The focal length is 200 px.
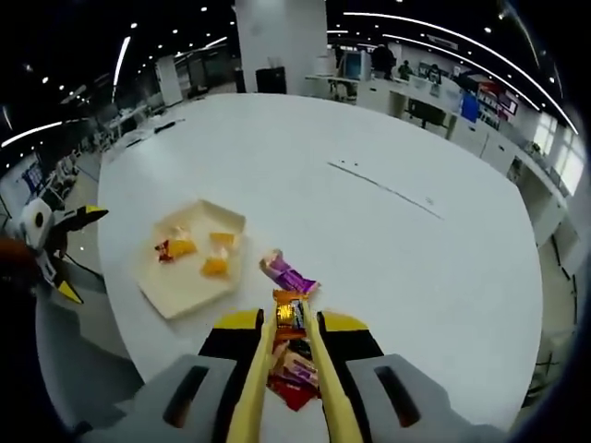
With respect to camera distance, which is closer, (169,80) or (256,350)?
(256,350)

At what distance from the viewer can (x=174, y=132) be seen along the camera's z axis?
0.778m

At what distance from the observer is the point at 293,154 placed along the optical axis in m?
0.492

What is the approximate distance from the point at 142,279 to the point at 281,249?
0.249 meters

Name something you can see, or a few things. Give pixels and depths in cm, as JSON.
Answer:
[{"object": "orange snack packet", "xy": [290, 311], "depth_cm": 12.7}, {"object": "purple packet", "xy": [288, 274], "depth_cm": 25.2}, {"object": "tray", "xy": [176, 296], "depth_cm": 24.4}, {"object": "round white table", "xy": [388, 258], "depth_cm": 27.5}]

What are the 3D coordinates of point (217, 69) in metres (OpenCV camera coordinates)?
(-2.162, -4.503, 3.977)

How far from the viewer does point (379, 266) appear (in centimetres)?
26.9

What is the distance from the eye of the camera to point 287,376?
164 mm

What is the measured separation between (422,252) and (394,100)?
93.40 inches

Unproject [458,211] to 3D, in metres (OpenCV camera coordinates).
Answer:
(0.384, -0.032, 0.330)

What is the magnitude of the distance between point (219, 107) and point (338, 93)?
2.265 meters

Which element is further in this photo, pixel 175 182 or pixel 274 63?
pixel 274 63

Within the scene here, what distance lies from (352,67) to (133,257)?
260.0cm

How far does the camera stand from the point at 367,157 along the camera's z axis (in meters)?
0.473

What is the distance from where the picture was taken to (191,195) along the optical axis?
1.335 feet

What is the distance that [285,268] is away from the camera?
0.848ft

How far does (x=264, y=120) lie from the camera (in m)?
0.706

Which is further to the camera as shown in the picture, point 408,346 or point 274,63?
point 274,63
